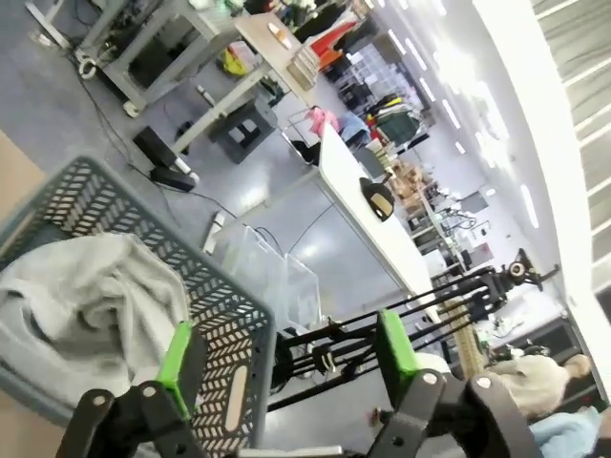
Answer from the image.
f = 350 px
Which is nearer in depth, pixel (305, 262) or pixel (305, 168)? Tell me briefly.

Pixel (305, 262), I think.

Which is nearer in depth, pixel (551, 331) or pixel (542, 51)? Tell me briefly.

Pixel (542, 51), I think.

Which is nearer in depth, pixel (363, 430) or pixel (378, 222)? Tell me briefly.

Pixel (378, 222), I think.

Checking: how far is pixel (304, 229) from my camera right now? Tell me briefly.

Estimated at 2.75 metres.

How far are pixel (305, 168) and pixel (304, 229) from each other? Tell me briefly.

1.44 metres

